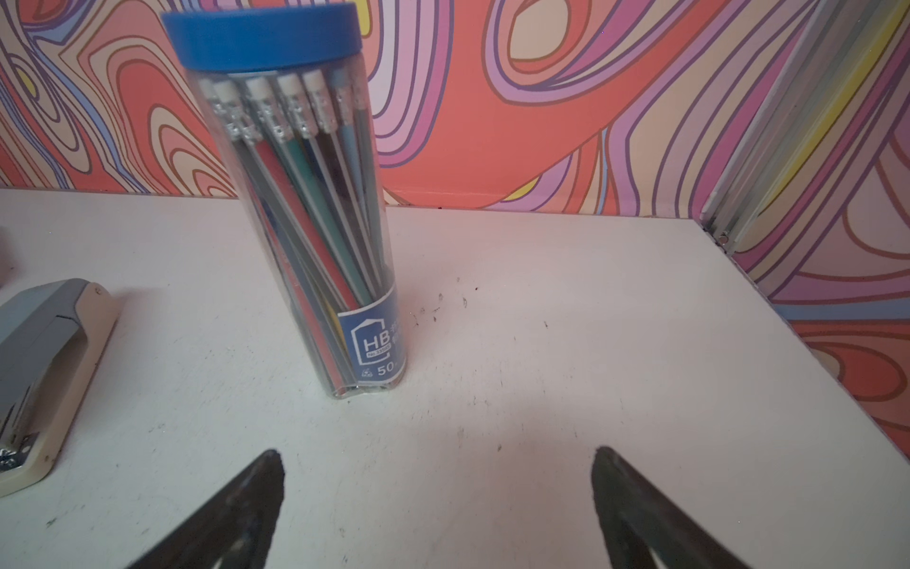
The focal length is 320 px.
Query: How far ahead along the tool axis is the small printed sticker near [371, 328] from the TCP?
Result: 0.100 metres more.
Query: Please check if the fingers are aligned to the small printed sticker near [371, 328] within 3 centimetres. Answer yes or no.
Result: no
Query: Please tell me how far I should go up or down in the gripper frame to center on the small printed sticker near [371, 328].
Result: Move the gripper 0.022 metres down.
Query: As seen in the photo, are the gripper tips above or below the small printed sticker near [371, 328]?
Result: In the photo, the gripper tips are below the small printed sticker near [371, 328].
